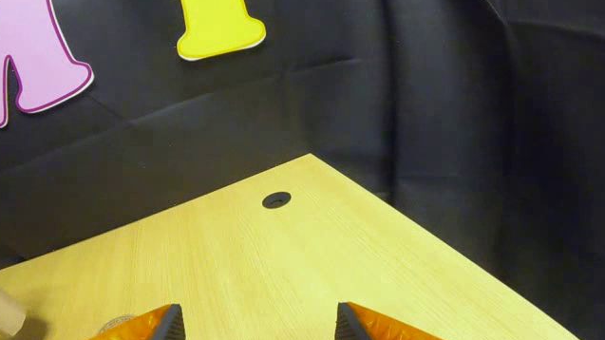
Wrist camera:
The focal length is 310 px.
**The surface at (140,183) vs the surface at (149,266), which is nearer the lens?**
the surface at (149,266)

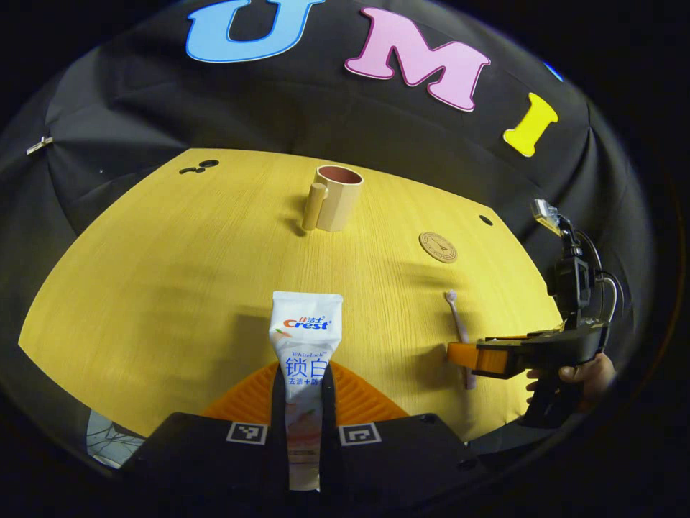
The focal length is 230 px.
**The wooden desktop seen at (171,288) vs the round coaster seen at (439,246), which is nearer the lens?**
the wooden desktop

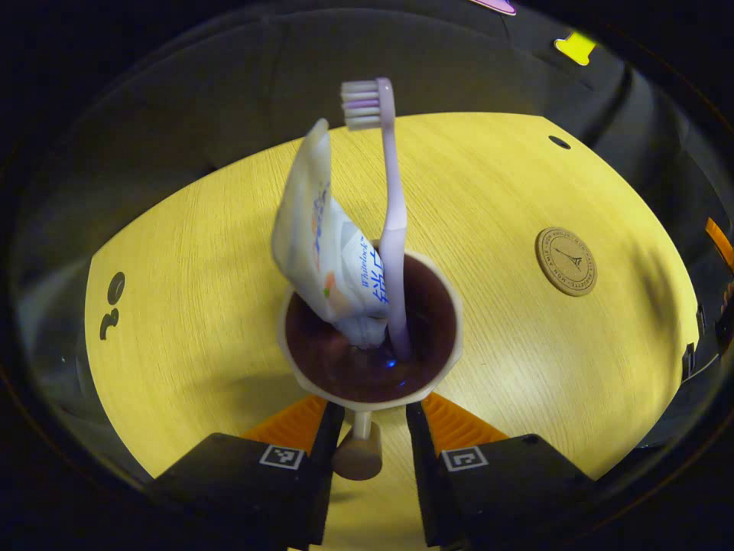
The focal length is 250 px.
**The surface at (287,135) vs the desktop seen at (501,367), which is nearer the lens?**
the desktop seen at (501,367)

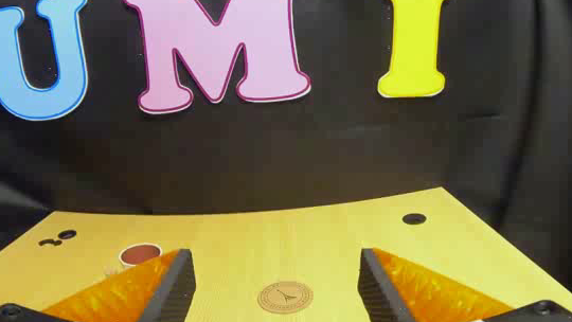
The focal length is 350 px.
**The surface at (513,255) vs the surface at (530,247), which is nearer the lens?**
the surface at (513,255)

